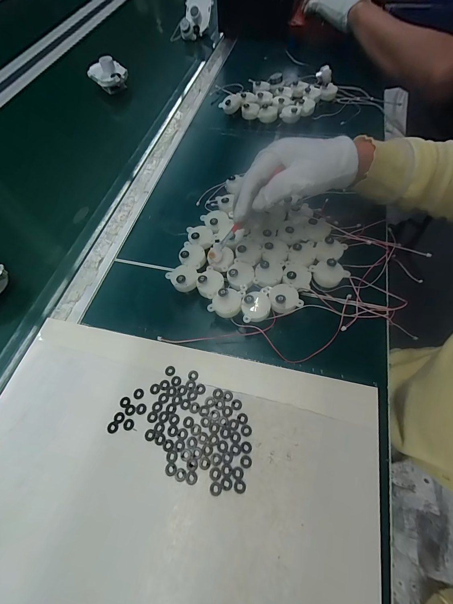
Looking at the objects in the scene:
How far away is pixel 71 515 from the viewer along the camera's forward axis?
9.60 inches

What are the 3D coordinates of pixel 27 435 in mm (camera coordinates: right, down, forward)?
(-196, 132, 275)

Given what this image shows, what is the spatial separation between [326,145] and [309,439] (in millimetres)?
290

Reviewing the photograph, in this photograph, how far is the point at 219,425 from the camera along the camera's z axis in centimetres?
26.9

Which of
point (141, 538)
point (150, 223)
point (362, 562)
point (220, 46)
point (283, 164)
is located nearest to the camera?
point (362, 562)

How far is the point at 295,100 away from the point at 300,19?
264 mm

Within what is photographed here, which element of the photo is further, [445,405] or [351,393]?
[351,393]

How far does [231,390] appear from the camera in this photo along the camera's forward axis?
28.5 centimetres

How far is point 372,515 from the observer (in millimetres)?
222

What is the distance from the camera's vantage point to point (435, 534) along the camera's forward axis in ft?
0.786

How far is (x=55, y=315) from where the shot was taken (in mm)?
341

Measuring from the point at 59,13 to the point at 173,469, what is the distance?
178.0 centimetres

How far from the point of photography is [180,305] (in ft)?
1.089

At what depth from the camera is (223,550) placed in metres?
0.226

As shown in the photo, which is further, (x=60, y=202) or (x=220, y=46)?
(x=60, y=202)

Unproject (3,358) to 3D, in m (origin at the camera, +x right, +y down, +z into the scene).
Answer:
(-0.258, 0.065, 0.320)

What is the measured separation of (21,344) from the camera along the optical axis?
12.83 inches

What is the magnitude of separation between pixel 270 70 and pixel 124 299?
62.9cm

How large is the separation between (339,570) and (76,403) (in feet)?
0.892

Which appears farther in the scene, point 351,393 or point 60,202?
point 60,202

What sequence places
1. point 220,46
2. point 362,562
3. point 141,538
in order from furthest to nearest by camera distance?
1. point 220,46
2. point 141,538
3. point 362,562

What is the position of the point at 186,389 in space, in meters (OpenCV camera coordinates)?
(-0.041, 0.091, 0.288)

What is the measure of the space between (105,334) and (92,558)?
0.199 metres
